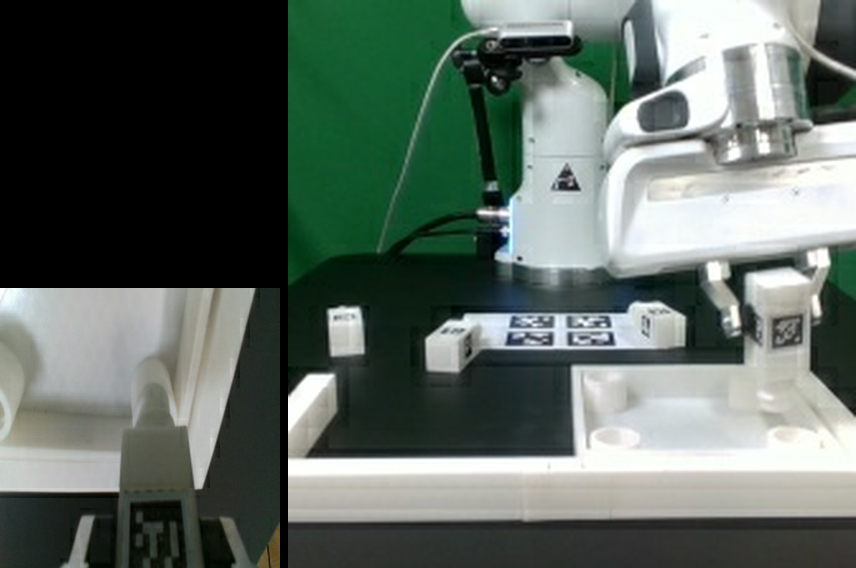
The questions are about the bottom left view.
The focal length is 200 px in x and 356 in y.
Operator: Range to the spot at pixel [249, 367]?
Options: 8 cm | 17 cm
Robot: 17 cm
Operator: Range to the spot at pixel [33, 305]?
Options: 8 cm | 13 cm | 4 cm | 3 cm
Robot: 13 cm
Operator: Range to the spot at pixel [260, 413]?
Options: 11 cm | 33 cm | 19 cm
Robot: 19 cm
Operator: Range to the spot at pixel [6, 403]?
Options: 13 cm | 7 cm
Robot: 13 cm
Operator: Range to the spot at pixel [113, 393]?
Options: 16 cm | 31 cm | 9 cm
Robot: 16 cm
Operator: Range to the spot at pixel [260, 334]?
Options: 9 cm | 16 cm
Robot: 16 cm
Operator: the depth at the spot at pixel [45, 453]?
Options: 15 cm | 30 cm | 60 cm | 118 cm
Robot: 15 cm
